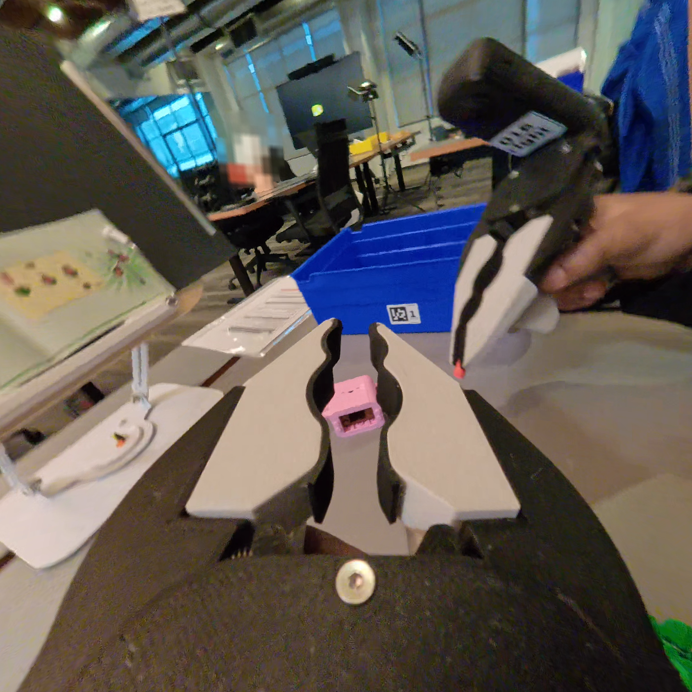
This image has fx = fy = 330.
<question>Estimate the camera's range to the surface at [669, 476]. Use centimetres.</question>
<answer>Approximately 20.7 centimetres.</answer>
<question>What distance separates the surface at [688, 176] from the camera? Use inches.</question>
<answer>Approximately 97.5 inches.</answer>
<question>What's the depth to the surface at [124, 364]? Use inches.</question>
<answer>Approximately 92.7 inches.</answer>
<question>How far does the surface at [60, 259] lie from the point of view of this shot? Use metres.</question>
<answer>Approximately 0.307 metres.</answer>
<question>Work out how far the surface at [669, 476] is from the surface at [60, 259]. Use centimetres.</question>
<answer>Approximately 50.5 centimetres.</answer>
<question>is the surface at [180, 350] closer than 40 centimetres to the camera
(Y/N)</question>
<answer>N.</answer>
